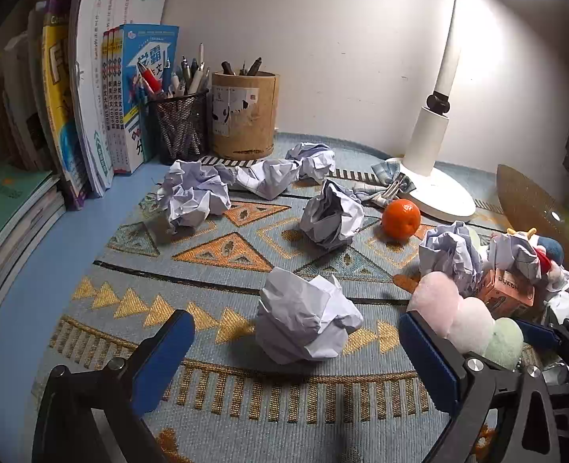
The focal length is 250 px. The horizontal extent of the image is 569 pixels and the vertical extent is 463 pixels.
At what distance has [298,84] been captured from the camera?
1.099 ft

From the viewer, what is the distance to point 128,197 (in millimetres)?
248

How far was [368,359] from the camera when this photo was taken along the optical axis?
13.4 centimetres

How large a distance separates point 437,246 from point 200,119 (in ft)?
1.07

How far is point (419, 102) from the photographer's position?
12.69 inches

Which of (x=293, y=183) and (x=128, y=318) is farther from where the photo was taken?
(x=293, y=183)

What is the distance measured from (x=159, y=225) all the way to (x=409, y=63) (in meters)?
0.42

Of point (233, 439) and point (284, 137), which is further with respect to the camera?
point (284, 137)

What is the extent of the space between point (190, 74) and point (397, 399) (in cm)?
42.6

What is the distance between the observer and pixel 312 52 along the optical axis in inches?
11.77

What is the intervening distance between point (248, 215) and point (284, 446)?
0.644ft

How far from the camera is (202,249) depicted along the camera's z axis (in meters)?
0.20

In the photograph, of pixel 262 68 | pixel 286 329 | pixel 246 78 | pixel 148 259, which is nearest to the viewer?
pixel 286 329

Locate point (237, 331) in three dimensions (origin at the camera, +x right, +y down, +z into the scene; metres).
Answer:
(-0.031, 0.064, 0.144)

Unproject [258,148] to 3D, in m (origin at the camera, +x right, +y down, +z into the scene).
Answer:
(-0.036, -0.116, 0.326)

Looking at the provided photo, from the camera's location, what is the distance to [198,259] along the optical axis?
0.19 meters

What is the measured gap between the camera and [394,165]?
28.5 centimetres

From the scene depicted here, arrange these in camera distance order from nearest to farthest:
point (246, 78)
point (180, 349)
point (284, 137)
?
1. point (180, 349)
2. point (246, 78)
3. point (284, 137)

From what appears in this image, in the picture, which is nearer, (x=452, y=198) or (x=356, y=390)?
(x=356, y=390)

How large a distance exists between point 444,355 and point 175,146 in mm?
359

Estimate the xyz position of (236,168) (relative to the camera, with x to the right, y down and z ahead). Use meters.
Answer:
(-0.053, -0.069, 0.259)

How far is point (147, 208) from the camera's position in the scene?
233 millimetres

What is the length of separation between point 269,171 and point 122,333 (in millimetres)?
197
